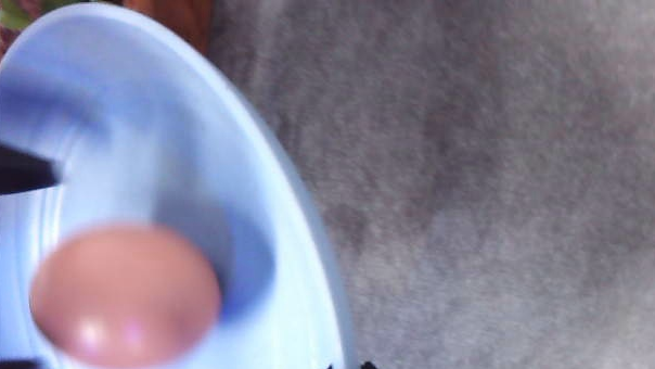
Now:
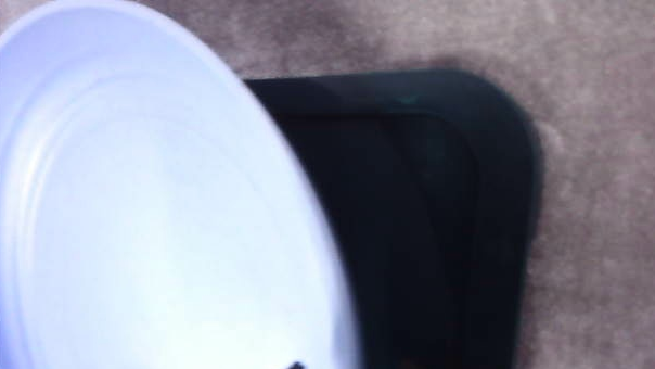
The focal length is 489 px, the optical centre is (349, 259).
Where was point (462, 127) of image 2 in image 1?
out of view
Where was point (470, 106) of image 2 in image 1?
out of view
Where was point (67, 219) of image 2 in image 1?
out of view
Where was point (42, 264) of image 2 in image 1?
out of view
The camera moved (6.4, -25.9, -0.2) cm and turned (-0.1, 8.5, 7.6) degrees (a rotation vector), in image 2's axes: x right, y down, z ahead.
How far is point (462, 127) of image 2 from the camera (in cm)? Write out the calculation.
In image 1: out of view, so can't triangulate
Depth ≈ 11.0 cm
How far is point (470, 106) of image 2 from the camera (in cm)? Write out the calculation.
In image 1: out of view, so can't triangulate
Depth ≈ 10.8 cm
